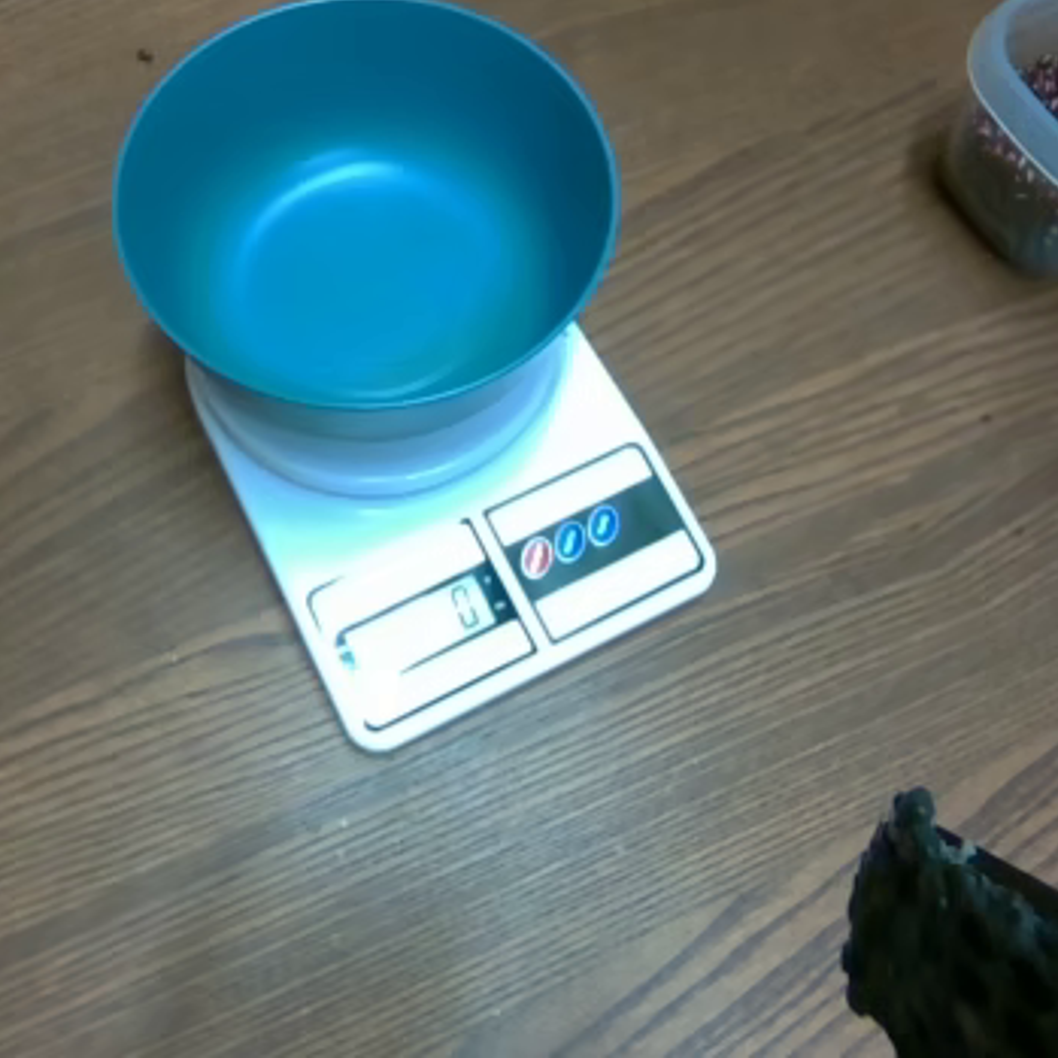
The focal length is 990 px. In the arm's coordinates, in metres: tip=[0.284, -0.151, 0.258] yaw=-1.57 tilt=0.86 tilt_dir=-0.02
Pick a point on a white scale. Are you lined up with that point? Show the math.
White scale: at (486, 544)
Spot straight below the gripper: (388, 913)
Gap right in the picture ~ 0.035 m
Gap up in the picture ~ 0.127 m
Picture right, in the arm's axes = (cos(yaw), sin(yaw)) = (cos(-1.57), sin(-1.57)) = (0.001, -1.000)
Picture up, in the arm's axes = (-sin(yaw), cos(yaw)) = (1.000, 0.001)
Move = gap right * picture right + gap up * picture up = 0.035 * (0.001, -1.000) + 0.127 * (1.000, 0.001) = (0.127, -0.035) m
Goal = tip + move = (0.284, -0.151) + (0.127, -0.035) = (0.411, -0.186) m
Length of the move = sqrt(0.127**2 + (-0.035)**2) = 0.132 m
Lined up (within 0.02 m)? 0.132 >= 0.02, so no
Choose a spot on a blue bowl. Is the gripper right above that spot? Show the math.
Blue bowl: at (365, 183)
Spot straight below the gripper: (388, 913)
Gap right in the picture ~ -0.013 m
Gap up in the picture ~ 0.272 m
Picture right, in the arm's axes = (cos(yaw), sin(yaw)) = (cos(-1.57), sin(-1.57)) = (0.001, -1.000)
Picture up, in the arm's axes = (-sin(yaw), cos(yaw)) = (1.000, 0.001)
Move = gap right * picture right + gap up * picture up = -0.013 * (0.001, -1.000) + 0.272 * (1.000, 0.001) = (0.272, 0.013) m
Goal = tip + move = (0.284, -0.151) + (0.272, 0.013) = (0.556, -0.138) m
Length of the move = sqrt(0.272**2 + 0.013**2) = 0.272 m
Lined up (within 0.02 m)? 0.272 >= 0.02, so no
